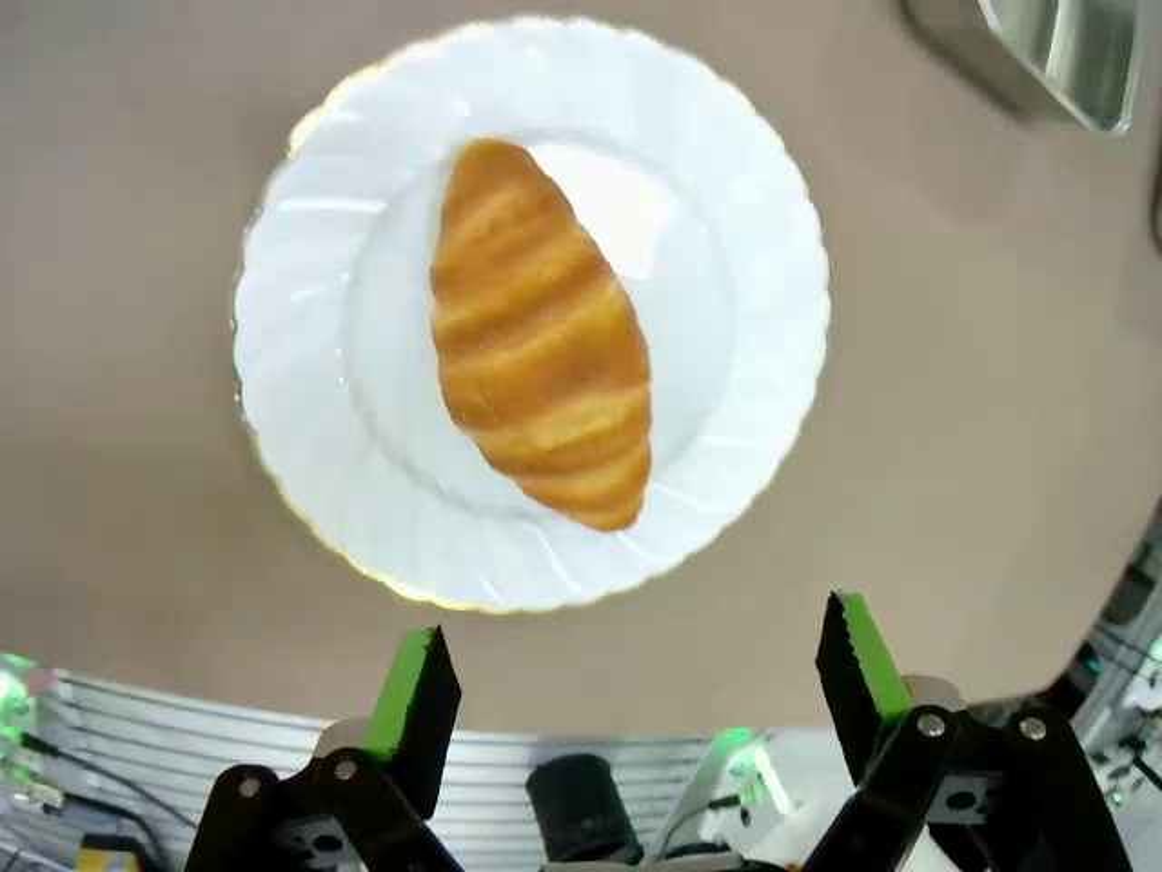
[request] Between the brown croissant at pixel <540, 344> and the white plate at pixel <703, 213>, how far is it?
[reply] 85 mm
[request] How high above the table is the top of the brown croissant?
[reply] 48 mm
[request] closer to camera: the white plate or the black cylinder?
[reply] The white plate
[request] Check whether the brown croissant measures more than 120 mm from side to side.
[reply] Nope
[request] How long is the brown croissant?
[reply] 127 mm
